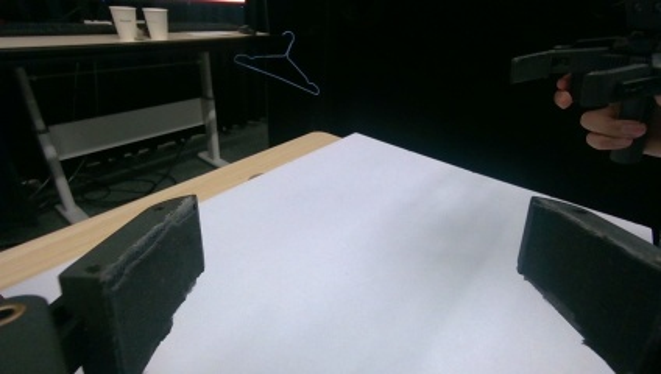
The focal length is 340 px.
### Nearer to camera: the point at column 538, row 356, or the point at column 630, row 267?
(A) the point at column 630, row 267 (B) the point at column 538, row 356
(A)

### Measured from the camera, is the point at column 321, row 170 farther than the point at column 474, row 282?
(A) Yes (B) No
(A)

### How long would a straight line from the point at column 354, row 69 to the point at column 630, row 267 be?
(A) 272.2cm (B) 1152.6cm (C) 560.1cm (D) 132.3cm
(D)

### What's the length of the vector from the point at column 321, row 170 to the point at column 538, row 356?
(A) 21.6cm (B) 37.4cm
(B)

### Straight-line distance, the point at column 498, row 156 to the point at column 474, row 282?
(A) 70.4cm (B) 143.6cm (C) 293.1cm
(A)

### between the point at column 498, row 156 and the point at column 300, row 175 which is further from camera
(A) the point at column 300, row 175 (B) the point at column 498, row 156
(B)

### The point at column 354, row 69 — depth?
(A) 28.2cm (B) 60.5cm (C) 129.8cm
(C)

